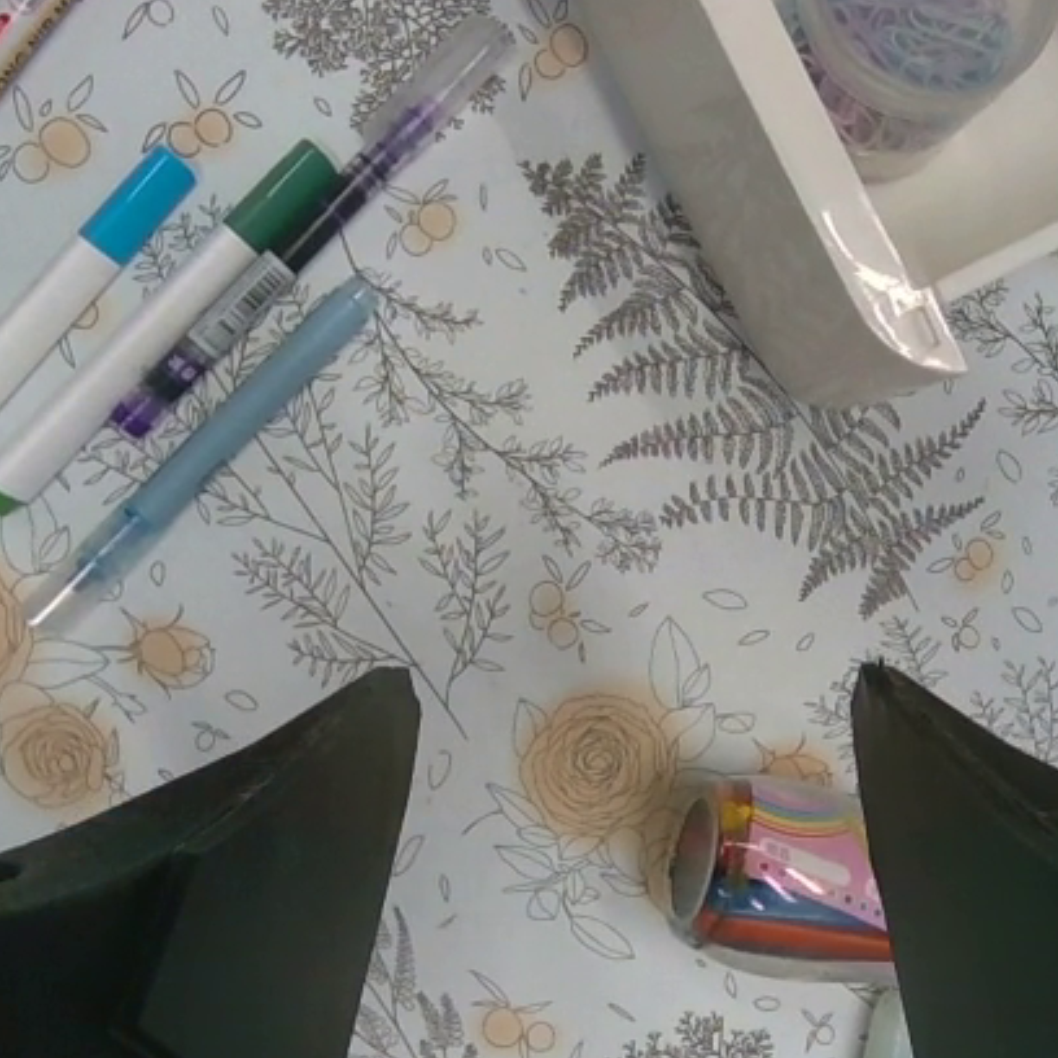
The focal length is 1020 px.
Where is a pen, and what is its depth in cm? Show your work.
Location: (343, 312)
Edge pixels: (37, 627), (369, 288)
Size in pixels = √((369 − 37)² + (627 − 288)²) = 474 px
Physical size ≈ 12.1 cm
Distance = focal length × physical size / size in pixels = 1020 × 12.1 / 474 = 26.0 cm
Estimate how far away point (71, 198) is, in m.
0.258
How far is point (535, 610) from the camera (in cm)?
27.7
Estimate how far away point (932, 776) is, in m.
0.110
